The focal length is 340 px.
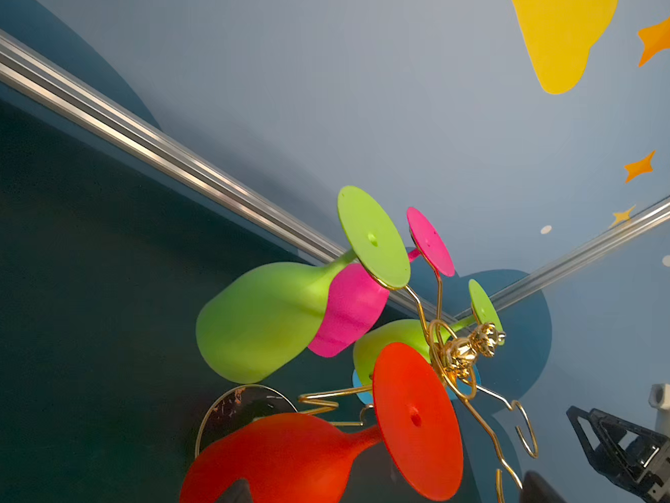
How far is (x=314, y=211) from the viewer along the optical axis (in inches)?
24.94

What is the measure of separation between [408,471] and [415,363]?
5.9 cm

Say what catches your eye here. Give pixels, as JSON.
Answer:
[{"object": "red glass", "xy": [284, 476]}]

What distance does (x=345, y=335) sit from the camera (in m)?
0.359

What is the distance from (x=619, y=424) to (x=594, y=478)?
1.391ft

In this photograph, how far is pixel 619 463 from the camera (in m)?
0.334

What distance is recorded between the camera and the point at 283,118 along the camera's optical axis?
51.1 cm

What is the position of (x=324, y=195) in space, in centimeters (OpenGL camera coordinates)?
(-1.3, 8.4, -60.9)

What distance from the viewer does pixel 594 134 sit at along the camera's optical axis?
551mm

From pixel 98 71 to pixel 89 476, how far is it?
0.404m

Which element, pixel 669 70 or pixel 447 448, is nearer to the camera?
pixel 447 448

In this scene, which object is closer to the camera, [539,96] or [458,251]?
[539,96]

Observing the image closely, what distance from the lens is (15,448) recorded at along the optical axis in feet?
0.951

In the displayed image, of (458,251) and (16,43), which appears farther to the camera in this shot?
(458,251)

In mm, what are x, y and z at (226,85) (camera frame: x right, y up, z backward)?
(-128, 188, -477)

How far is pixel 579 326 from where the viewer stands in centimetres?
73.7

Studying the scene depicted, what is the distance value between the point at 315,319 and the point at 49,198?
0.325 metres

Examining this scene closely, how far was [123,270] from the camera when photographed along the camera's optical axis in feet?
1.389
